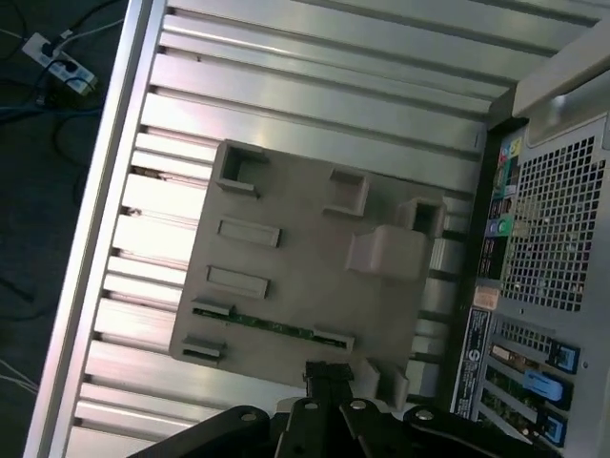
For this image, is the flat grey plastic holder tray at pixel column 287, row 215 less than 20 in away from the camera?
yes
For this image, is the long thin green circuit-board stick at pixel column 272, row 327 less than 20 in away from the camera?
yes
For this image, is the spot at column 467, row 93 less than 7 in away from the camera?
no
For this image, is the spot at column 156, row 270 less than 10 in away from the camera?
no
For this image, is the spot at column 469, row 273 less than 29 in away from the camera?
yes
For this image, is the spot at column 362, row 231 less than 30 in away from the camera?
yes
Please verify whether the lens is less than 6 in from the spot at column 237, row 390.
no
Give the 3D distance separating the spot at column 537, row 205 and the flat grey plastic holder tray at pixel column 287, row 215.
7.9 in
